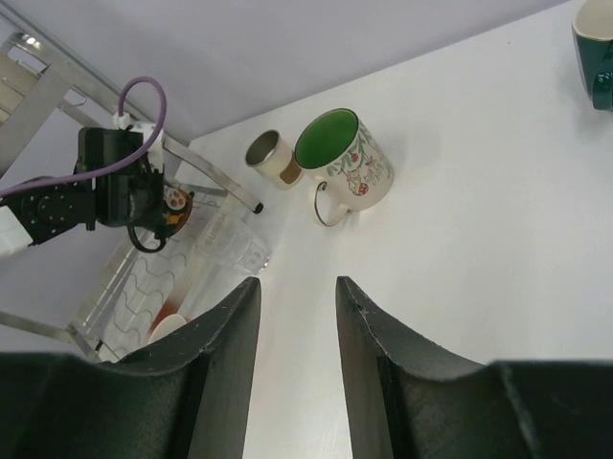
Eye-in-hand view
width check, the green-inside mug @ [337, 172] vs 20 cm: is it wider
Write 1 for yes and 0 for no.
0
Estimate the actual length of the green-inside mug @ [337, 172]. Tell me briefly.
Roughly 14.5 cm.
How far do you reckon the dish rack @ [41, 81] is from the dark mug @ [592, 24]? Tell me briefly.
Straight line: 59.2 cm.
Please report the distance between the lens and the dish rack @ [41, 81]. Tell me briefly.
Maybe 44.1 cm.
